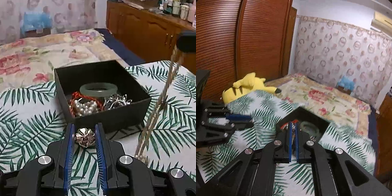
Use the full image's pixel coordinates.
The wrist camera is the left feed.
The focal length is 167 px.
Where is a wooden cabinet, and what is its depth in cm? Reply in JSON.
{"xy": [150, 32], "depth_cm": 154.0}
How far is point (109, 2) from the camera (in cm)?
205.4
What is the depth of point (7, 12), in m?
1.679
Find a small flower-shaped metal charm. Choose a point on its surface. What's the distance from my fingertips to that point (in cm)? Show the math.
Where the fingertips would meet: pixel (84, 130), depth ≈ 13.1 cm
Small flower-shaped metal charm: pixel (84, 137), depth ≈ 12.8 cm
Forward = object depth - fingertip depth = 12.8 - 13.1 = -0.3 cm
Right of the fingertips ≈ 0.0 cm
Down from the fingertips ≈ 0.5 cm
Total distance = √(forward² + right² + down²) = √((-0.3)² + 0.0² + 0.5²) = 0.6 cm
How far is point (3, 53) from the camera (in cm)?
114.0
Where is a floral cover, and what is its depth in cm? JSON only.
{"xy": [20, 62], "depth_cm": 103.8}
